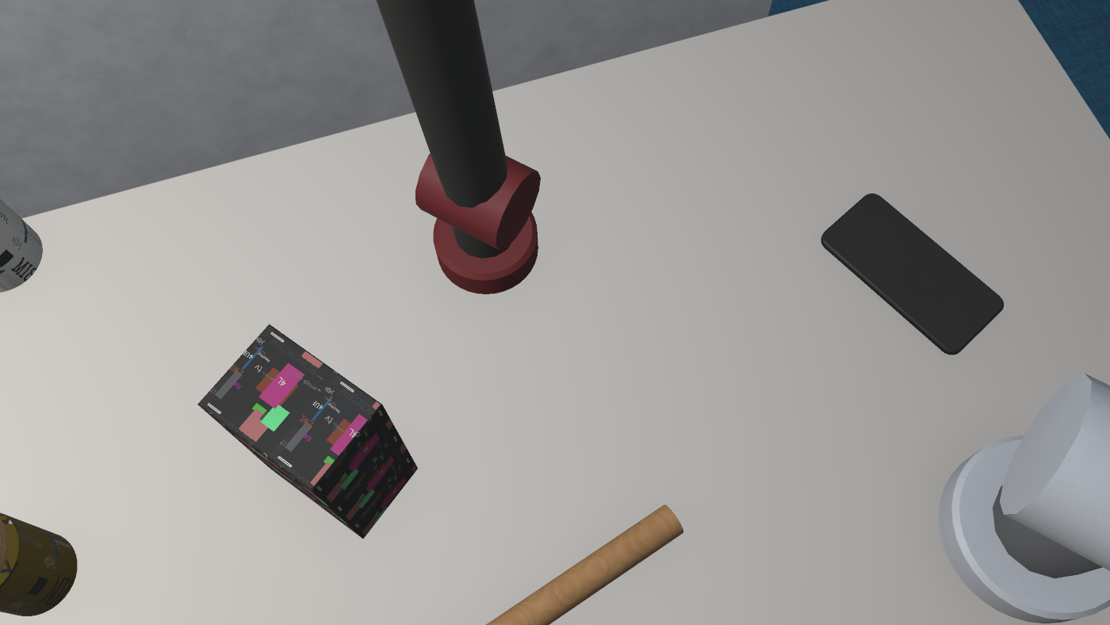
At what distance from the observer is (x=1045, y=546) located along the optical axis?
638 millimetres

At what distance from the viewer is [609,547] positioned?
0.700 meters

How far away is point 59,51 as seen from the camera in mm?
1137

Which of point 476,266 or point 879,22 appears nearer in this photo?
point 476,266

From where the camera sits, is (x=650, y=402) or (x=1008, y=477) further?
(x=650, y=402)

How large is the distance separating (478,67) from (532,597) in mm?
372

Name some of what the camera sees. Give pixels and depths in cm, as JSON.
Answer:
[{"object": "phone", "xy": [912, 274], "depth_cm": 80.2}]

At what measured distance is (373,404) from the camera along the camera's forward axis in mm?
598

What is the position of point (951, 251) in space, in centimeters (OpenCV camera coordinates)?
(34.0, -5.2, 82.0)

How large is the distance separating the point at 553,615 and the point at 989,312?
43.2 cm

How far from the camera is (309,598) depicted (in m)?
0.709

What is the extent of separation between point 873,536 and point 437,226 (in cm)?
42.2

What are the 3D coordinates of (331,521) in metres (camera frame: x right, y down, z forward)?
(-0.171, 0.160, 0.732)

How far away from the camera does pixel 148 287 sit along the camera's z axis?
81.2cm

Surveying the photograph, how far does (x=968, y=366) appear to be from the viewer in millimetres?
778

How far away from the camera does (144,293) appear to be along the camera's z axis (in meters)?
0.810

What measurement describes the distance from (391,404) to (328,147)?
9.99 inches

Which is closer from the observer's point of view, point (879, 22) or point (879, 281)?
point (879, 281)
